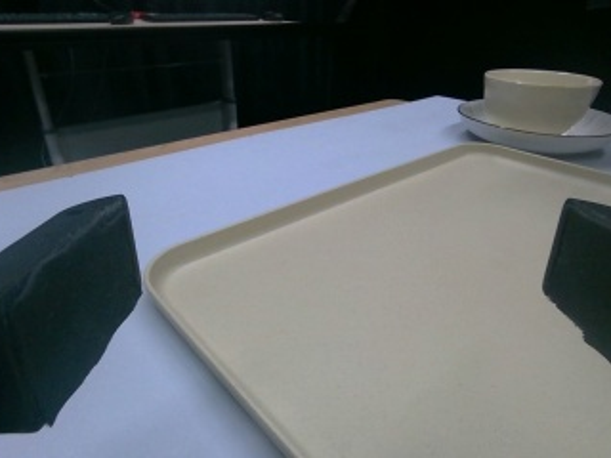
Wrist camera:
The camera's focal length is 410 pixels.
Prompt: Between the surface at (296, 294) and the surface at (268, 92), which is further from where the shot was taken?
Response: The surface at (268, 92) is the more distant one.

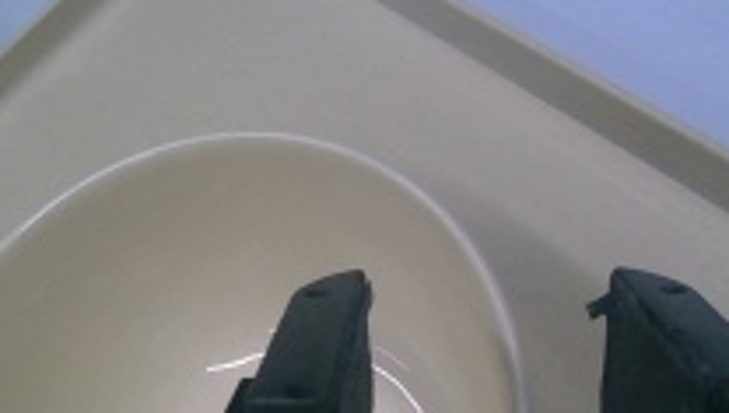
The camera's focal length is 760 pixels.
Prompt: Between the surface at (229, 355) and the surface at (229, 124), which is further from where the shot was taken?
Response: The surface at (229, 124) is the more distant one.

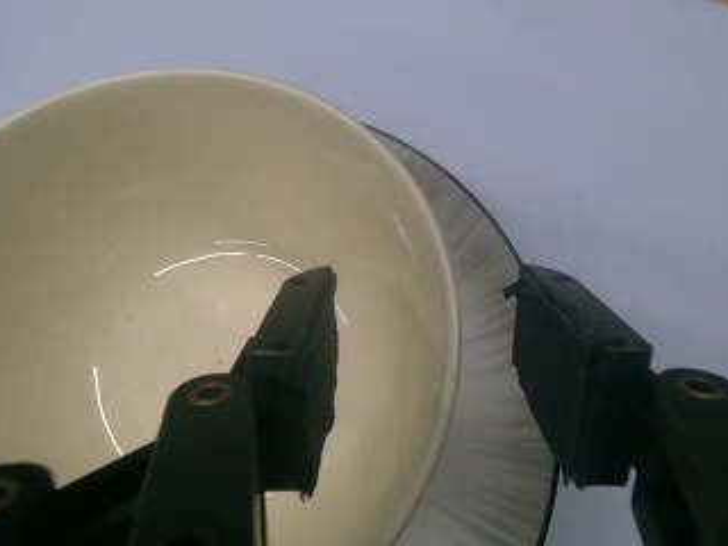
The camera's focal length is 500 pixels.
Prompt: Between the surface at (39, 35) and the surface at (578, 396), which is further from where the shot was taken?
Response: The surface at (39, 35) is the more distant one.

